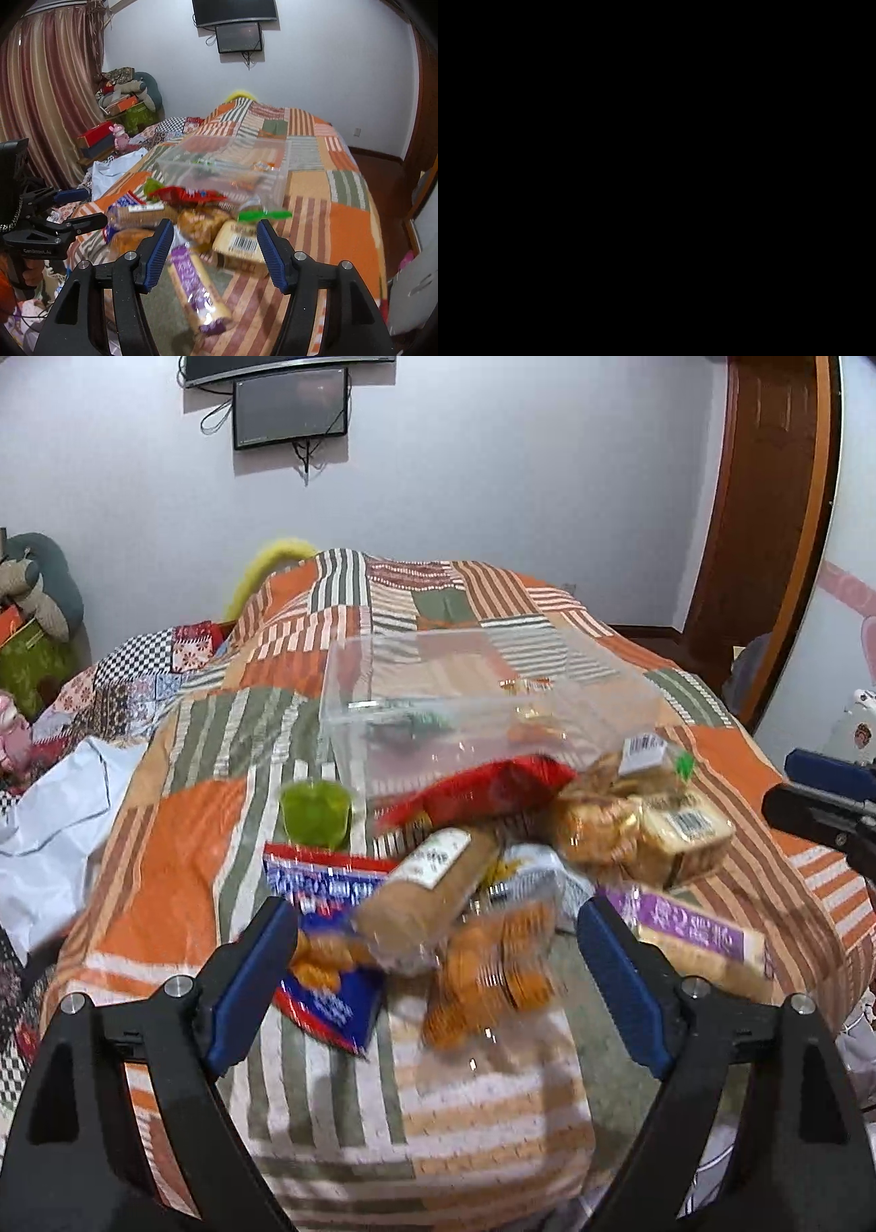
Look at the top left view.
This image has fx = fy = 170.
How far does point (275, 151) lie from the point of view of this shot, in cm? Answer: 36.3 centimetres
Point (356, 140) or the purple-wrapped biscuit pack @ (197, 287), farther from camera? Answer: point (356, 140)
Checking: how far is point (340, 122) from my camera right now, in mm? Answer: 1243 millimetres
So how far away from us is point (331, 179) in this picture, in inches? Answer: 11.6 inches
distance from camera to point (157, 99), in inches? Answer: 61.9 inches
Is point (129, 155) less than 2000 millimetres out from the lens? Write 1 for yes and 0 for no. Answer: 1
